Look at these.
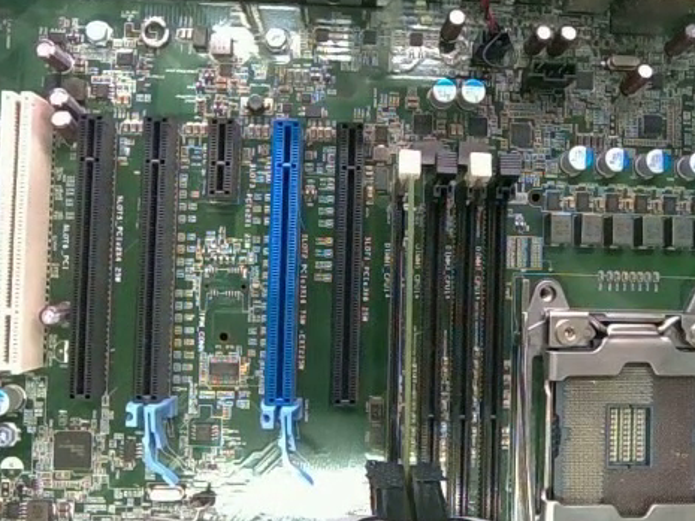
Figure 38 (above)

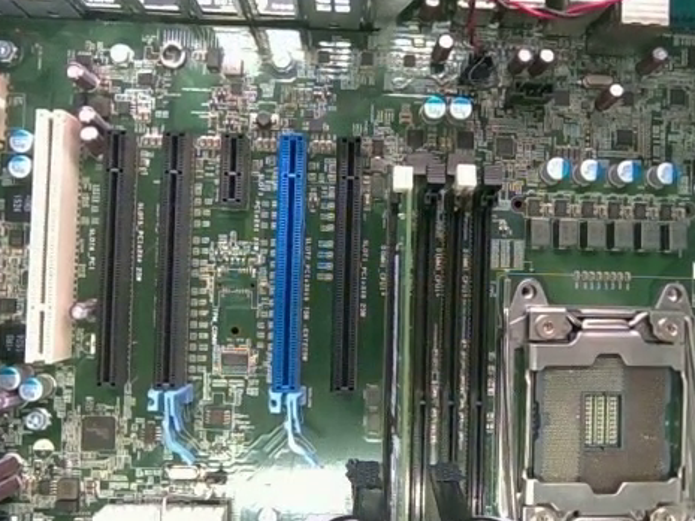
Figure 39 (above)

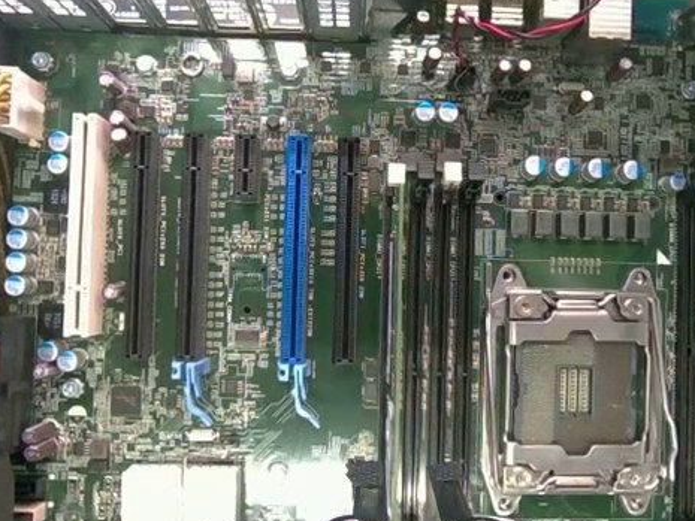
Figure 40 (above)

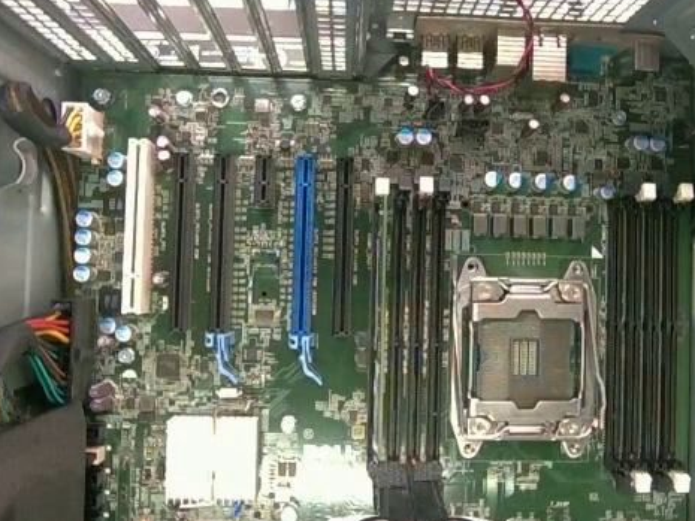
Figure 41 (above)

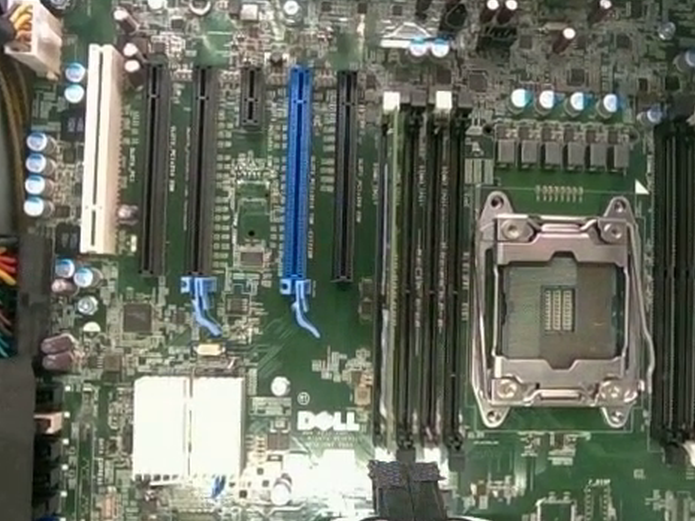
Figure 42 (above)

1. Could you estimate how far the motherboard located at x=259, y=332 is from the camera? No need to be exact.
26 centimetres
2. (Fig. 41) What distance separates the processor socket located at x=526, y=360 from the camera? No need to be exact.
30 centimetres
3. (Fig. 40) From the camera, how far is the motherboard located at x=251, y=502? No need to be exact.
24 centimetres
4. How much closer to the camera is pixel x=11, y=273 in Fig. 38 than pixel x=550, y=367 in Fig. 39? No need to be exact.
3 centimetres
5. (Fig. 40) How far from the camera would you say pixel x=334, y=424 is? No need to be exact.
24 centimetres
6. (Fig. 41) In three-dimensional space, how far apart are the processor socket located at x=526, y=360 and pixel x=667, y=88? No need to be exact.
17 centimetres
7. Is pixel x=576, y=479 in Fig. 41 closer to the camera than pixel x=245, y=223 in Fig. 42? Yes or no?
no
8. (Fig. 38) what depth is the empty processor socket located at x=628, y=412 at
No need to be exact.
19 centimetres
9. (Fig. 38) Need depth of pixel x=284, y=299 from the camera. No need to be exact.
19 centimetres
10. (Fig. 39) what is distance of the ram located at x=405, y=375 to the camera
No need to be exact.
21 centimetres
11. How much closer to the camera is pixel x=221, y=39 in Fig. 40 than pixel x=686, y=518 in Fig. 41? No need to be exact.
6 centimetres
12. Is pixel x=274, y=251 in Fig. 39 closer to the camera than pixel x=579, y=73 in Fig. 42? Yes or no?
yes
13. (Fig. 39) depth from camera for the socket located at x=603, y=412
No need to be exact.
21 centimetres
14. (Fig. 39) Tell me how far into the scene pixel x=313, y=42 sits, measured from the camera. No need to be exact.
22 centimetres
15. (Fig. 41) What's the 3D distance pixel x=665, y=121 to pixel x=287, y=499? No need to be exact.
28 centimetres
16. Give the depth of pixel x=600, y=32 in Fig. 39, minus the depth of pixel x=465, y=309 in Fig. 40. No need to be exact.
-3 centimetres
